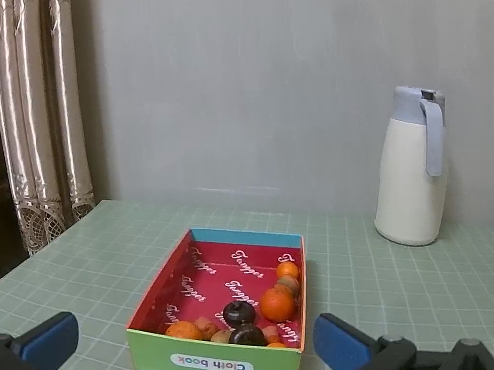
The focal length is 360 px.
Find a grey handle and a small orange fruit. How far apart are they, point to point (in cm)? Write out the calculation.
Grey handle: at (435, 125), depth ≈ 43.2 cm
Small orange fruit: at (278, 305), depth ≈ 39.5 cm
Offset across the image ≈ 34.7 cm
Depth offset = 43.2 - 39.5 = 3.7 cm
Total distance = √(offset across the image² + depth offset²) = √(34.7² + 3.7²) = 34.9 cm
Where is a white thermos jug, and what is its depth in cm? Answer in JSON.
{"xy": [413, 175], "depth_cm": 49.9}
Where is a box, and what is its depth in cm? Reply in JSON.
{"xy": [213, 268], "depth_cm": 52.7}
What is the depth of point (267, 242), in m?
0.506
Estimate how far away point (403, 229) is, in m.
0.542
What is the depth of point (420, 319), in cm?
38.4
